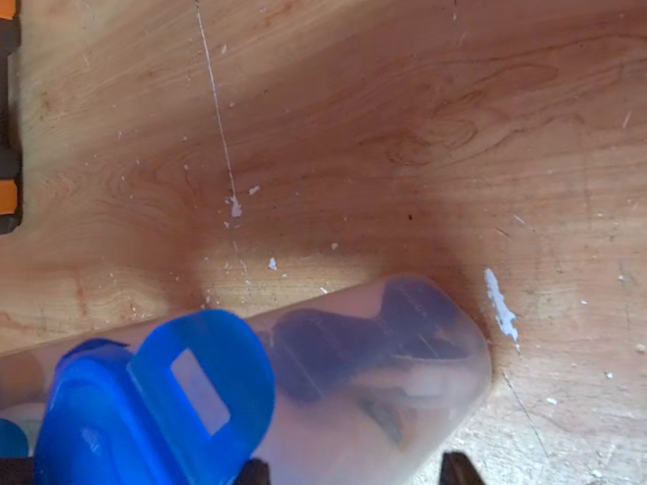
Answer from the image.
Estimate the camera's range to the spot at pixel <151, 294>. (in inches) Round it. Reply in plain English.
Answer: 15 inches.
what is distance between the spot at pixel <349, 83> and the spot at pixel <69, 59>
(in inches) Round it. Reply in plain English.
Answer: ~13 inches
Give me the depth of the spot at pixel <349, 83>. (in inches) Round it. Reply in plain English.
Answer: Somewhere near 10 inches.
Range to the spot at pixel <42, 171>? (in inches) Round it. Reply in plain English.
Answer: Maybe 20 inches.
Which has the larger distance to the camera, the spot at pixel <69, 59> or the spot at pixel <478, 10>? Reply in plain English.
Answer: The spot at pixel <69, 59> is more distant.
